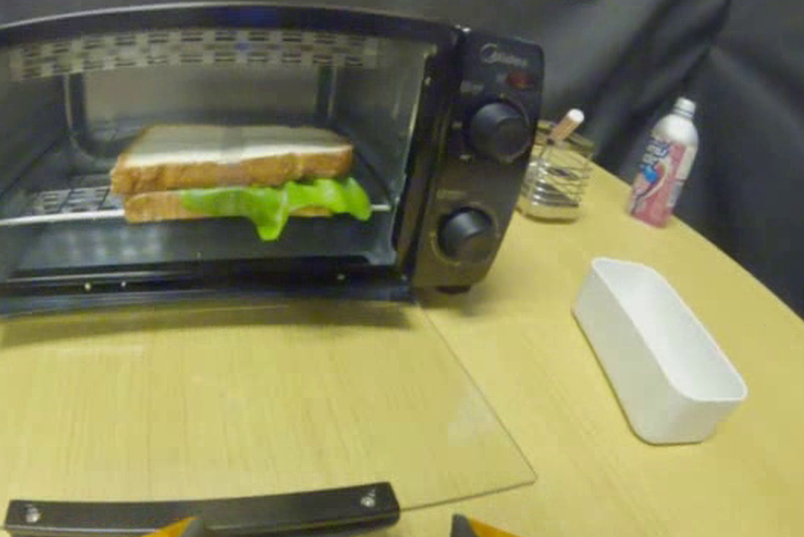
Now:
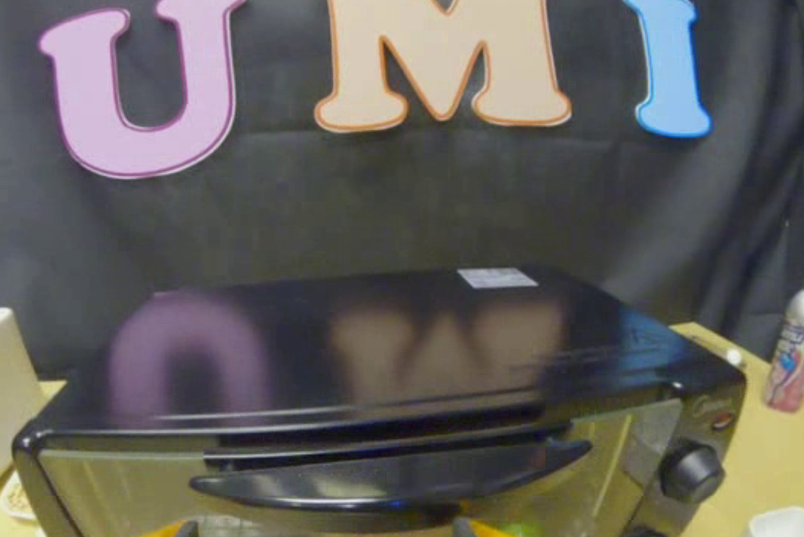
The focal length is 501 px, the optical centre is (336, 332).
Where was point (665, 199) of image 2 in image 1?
[551, 34]
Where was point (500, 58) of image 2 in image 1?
out of view
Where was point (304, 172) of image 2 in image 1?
out of view
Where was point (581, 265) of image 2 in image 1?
hidden
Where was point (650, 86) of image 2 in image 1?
out of view
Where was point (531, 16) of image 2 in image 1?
out of view
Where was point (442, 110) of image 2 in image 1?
out of view
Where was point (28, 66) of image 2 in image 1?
out of view
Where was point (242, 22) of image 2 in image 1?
out of view
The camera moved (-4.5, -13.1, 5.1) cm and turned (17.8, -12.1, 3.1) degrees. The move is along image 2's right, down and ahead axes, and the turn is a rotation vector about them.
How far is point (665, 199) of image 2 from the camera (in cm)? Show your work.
Match in image 1: (551, 34)
Lens distortion: too large to triangulate
Depth ≈ 64.1 cm
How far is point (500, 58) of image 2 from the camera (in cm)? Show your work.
Match in image 1: out of view, so can't triangulate
Depth ≈ 54.1 cm
